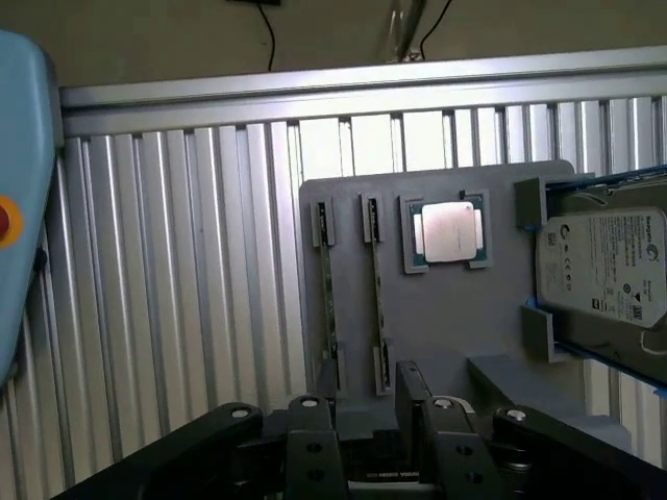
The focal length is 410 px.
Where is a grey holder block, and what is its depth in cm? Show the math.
Position in the image: (540, 346)
Edge pixels: (524, 305), (554, 362)
Size in pixels = sqrt((554 - 524)^2 + (362 - 305)^2) = 64 px
Physical size ≈ 4.6 cm
Depth = focal length * physical size / size in pixels = 410 * 4.6 / 64 = 29.5 cm
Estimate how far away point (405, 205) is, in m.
0.298
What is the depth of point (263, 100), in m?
0.320
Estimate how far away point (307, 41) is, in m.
1.152
